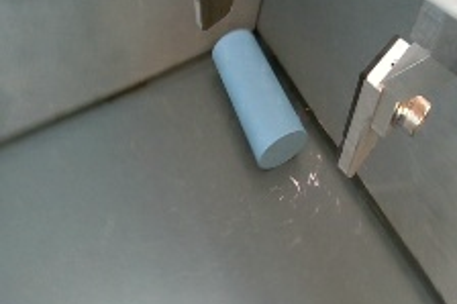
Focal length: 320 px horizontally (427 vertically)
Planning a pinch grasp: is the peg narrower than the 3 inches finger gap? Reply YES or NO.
YES

